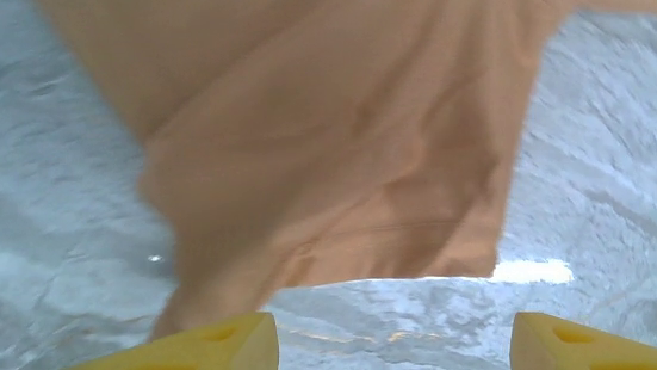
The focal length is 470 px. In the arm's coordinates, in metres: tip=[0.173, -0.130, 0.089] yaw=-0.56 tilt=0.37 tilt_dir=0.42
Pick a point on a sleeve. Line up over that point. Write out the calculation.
Sleeve: pixel (346, 162)
Going straight down, the gripper lands at: (349, 232)
Error right in the image: about -0.001 m
Error up in the image: about 0.026 m
Image right, in the arm's axes = (cos(yaw), sin(yaw)) = (cos(-0.56), sin(-0.56)) = (0.847, -0.531)
Image up, in the arm's axes = (-sin(yaw), cos(yaw)) = (0.531, 0.847)
Move = error right * image right + error up * image up = -0.001 * (0.847, -0.531) + 0.026 * (0.531, 0.847) = (0.013, 0.023) m
Goal = tip + move = (0.173, -0.130) + (0.013, 0.023) = (0.186, -0.107) m
Distance to move = sqrt(0.013^2 + 0.023^2) = 0.026 m
Already lined up (within 0.02 m)? 0.026 >= 0.02, so no
